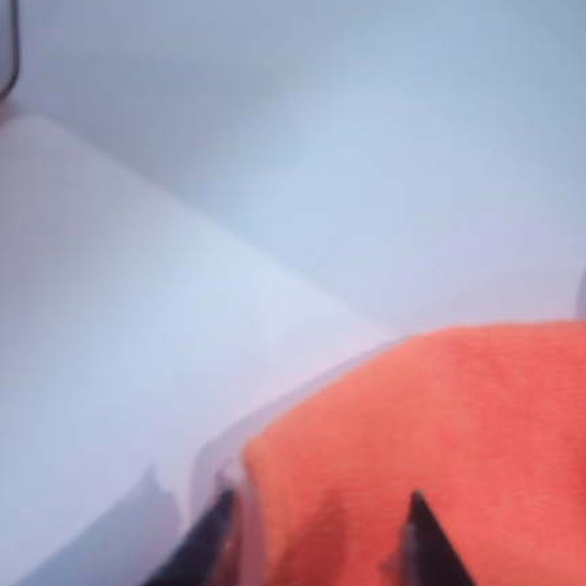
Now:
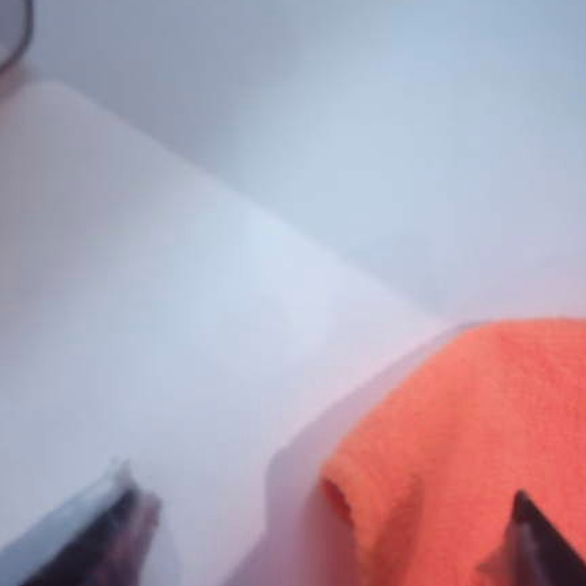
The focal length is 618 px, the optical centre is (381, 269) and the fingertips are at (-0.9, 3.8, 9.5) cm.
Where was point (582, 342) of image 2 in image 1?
[530, 344]
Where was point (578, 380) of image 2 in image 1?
[527, 381]
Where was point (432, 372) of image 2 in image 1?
[372, 373]
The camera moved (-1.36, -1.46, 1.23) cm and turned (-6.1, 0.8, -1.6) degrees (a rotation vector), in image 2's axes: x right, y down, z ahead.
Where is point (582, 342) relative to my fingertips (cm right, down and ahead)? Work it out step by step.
In image 1: (530, 344)
Lens distortion: small
Without the rotation = (530, 344) rotated by (6.1, -0.8, 1.6) degrees = (519, 282)
Shift in x = 519 − 582 = -63 px
Pixels from centre = 519 − 381 = 138 px
Depth = (focal length × move right − pixels from centre × move ahead) ÷ shift = (618 × (-1.36) − 138 × 1.23) ÷ (-63) = (-840.48 − 169.74) ÷ (-63) = -1010.22 ÷ (-63) = 16.0 cm
Right of the camera = (x − centre x) × depth ÷ focal length = (582 − 381) × 16.0 ÷ 618 = 5.2 cm
Down from the camera = (y − centre y) × depth ÷ focal length = (342 − 269) × 16.0 ÷ 618 = 1.9 cm
Offset = (right, down, depth) − fingertips = (5.2, 1.9, 16.0) − (-0.9, 3.8, 9.5) = (6.1, -1.9, 6.5) cm
Is that point where the fingertips would close? no
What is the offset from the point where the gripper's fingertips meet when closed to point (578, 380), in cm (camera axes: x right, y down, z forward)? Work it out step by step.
In image 1: (527, 381)
Lens distortion: small
Without the rotation = (527, 381) rotated by (6.1, -0.8, 1.6) degrees = (514, 318)
Shift in x = 514 − 578 = -64 px
Pixels from centre = 514 − 381 = 133 px
Depth = (focal length × move right − pixels from centre × move ahead) ÷ shift = (618 × (-1.36) − 133 × 1.23) ÷ (-64) = (-840.48 − 163.59) ÷ (-64) = -1004.07 ÷ (-64) = 15.7 cm
Right of the camera = (x − centre x) × depth ÷ focal length = (578 − 381) × 15.7 ÷ 618 = 5.0 cm
Down from the camera = (y − centre y) × depth ÷ focal length = (380 − 269) × 15.7 ÷ 618 = 2.8 cm
Offset = (right, down, depth) − fingertips = (5.0, 2.8, 15.7) − (-0.9, 3.8, 9.5) = (5.9, -1.0, 6.2) cm
Is that point where the fingertips would close? no
